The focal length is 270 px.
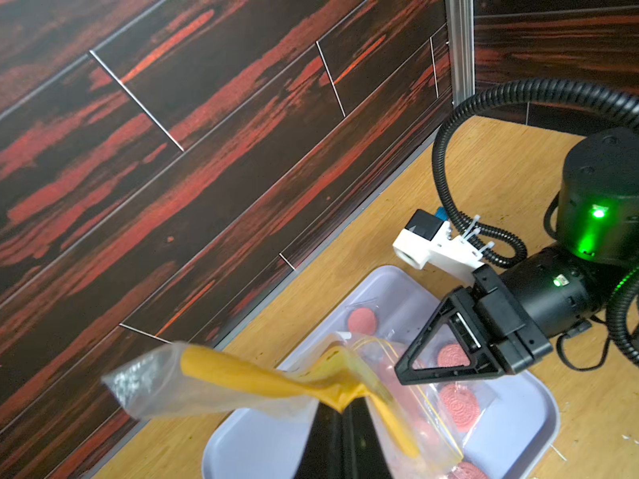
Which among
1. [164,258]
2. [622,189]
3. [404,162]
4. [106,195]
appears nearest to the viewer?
[622,189]

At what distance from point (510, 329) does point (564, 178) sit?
0.304 feet

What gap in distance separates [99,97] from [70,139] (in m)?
0.05

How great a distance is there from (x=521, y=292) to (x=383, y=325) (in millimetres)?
215

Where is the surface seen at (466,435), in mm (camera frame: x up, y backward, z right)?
(-192, -267, 154)

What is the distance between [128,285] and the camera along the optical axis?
39.1 cm

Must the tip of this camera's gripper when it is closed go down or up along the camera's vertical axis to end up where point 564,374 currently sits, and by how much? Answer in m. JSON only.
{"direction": "down", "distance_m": 0.079}

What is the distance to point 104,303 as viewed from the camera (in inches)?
15.06

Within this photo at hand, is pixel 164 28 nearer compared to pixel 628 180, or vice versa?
pixel 628 180

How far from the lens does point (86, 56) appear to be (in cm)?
27.1

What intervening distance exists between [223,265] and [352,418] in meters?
0.42

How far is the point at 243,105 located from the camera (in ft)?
1.21

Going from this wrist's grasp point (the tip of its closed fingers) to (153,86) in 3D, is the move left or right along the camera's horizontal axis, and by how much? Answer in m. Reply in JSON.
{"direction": "left", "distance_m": 0.186}

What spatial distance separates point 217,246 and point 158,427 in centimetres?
29.7

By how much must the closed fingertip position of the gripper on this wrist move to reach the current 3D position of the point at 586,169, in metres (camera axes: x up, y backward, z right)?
(0.089, -0.049, 0.146)

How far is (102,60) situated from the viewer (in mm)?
278

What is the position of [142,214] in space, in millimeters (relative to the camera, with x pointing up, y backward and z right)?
(29, -361, -225)

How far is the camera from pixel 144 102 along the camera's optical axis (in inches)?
12.22

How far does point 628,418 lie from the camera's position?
22.4 cm

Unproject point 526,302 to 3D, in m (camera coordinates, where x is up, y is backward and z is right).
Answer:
(-0.040, -0.173, 0.141)

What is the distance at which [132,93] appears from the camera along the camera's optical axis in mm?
301

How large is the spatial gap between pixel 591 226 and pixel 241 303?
1.628ft

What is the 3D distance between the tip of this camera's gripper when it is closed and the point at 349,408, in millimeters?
17

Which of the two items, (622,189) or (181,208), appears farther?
(181,208)

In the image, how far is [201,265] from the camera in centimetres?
43.8

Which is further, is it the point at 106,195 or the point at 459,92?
the point at 459,92

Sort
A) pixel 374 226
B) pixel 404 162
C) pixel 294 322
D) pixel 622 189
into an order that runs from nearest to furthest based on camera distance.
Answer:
1. pixel 622 189
2. pixel 294 322
3. pixel 374 226
4. pixel 404 162
